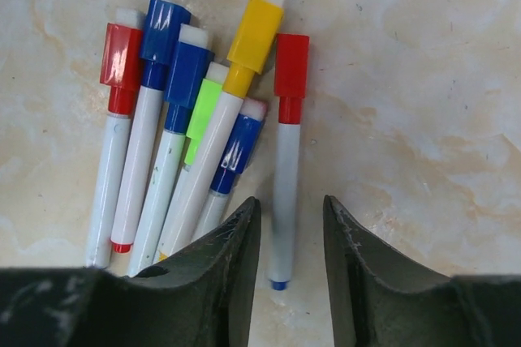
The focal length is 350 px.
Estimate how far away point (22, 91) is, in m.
0.15
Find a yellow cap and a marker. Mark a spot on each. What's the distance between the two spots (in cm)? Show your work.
Yellow cap: at (263, 14), depth: about 12.3 cm
Marker: at (167, 14), depth: about 13.0 cm
Gap in the image plane: about 3.7 cm
Depth gap = 13.0 - 12.3 = 0.7 cm
Total distance = sqrt(gap in the image plane^2 + depth gap^2) = sqrt(3.7^2 + 0.7^2) = 3.8 cm
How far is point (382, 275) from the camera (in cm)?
7.1
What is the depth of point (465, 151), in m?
0.15
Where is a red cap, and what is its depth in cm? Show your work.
Pixel: (291, 43)
Opposite edges: (288, 123), (293, 35)
Size in pixels = sqrt((293 - 288)^2 + (123 - 35)^2) = 88 px
Physical size: about 3.3 cm
Distance from the camera = focal length * physical size / size in pixels = 350 * 3.3 / 88 = 13.1 cm
